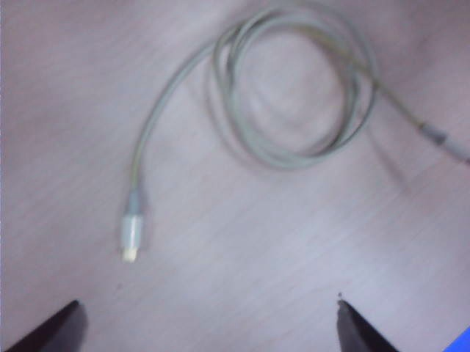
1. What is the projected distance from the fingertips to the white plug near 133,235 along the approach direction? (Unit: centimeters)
7.1 cm.
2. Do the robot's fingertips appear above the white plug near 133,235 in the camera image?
No.
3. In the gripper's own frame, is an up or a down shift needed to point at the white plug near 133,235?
Down.
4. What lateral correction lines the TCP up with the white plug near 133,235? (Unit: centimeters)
Left 4.7 cm.
